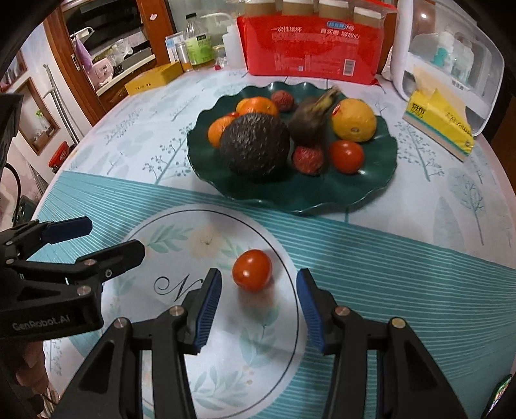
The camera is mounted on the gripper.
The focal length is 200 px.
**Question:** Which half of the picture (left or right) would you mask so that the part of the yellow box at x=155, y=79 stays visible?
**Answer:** right

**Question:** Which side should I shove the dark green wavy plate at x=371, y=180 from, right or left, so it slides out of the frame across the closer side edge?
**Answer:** left

